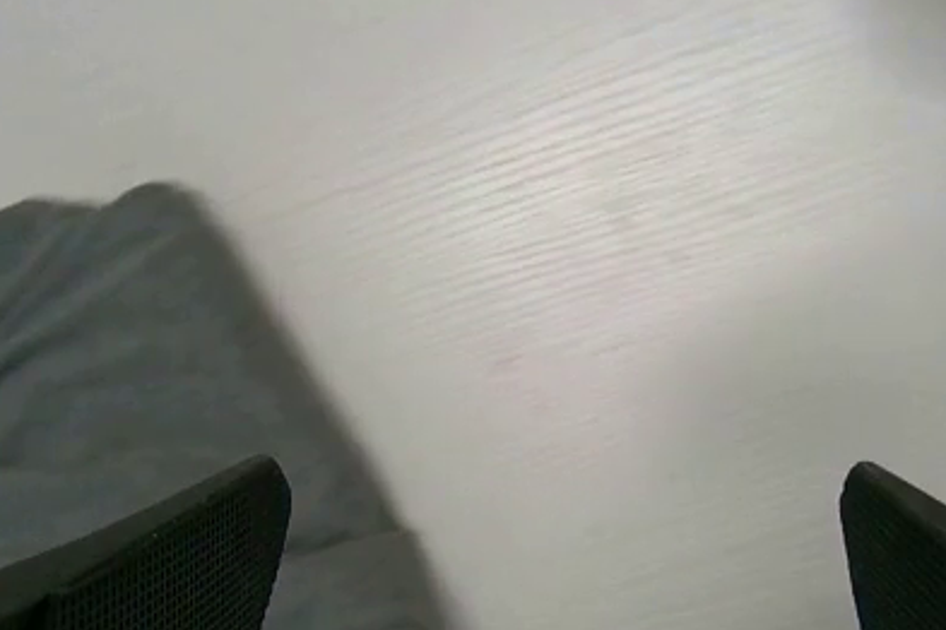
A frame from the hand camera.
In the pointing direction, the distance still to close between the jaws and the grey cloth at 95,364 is 166 millimeters.
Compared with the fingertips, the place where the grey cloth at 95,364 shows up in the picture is higher.
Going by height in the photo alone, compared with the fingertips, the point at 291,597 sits lower.
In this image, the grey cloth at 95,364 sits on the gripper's left.
